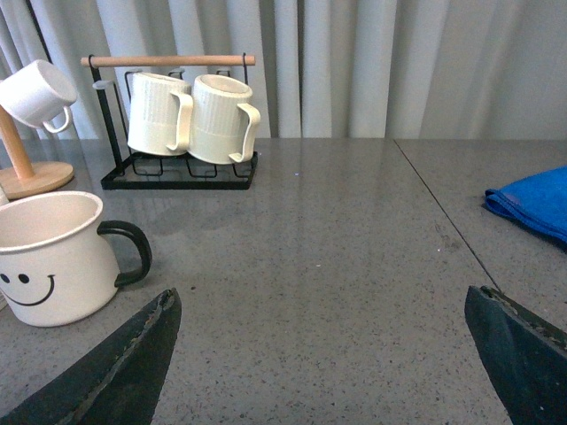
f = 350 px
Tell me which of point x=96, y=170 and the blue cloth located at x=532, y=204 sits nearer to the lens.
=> That would be the blue cloth located at x=532, y=204.
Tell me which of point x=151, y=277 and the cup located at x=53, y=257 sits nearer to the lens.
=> That would be the cup located at x=53, y=257.
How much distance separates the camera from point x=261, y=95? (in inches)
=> 26.9 in from the camera.
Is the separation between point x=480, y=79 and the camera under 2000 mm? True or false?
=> true
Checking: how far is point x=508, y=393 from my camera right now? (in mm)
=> Somewhere near 83 mm.
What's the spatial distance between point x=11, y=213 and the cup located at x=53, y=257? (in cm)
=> My estimate is 8.2 cm.
